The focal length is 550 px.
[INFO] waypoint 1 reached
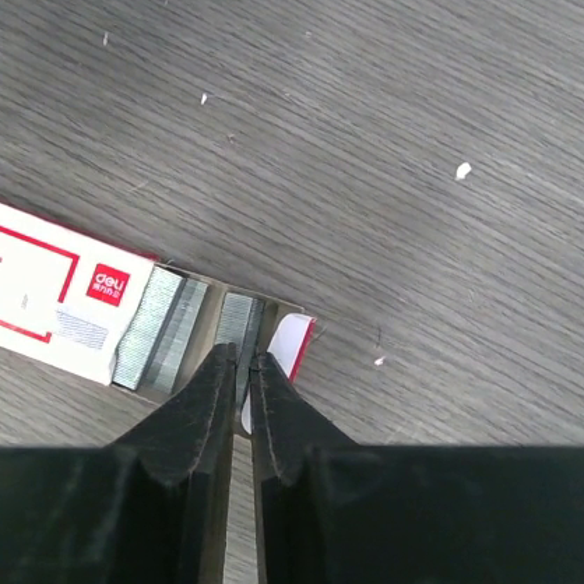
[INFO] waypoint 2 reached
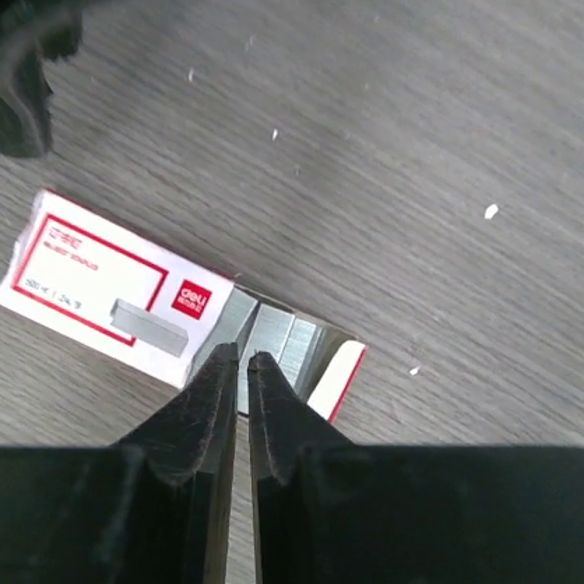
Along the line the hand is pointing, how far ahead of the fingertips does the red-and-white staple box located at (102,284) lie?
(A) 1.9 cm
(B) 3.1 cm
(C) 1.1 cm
(B) 3.1 cm

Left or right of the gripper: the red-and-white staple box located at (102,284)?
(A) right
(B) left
(B) left

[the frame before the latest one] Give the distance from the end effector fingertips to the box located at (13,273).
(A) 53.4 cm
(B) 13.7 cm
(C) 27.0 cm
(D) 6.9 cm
(D) 6.9 cm

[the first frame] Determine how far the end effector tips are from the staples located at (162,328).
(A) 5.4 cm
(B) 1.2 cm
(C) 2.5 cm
(C) 2.5 cm

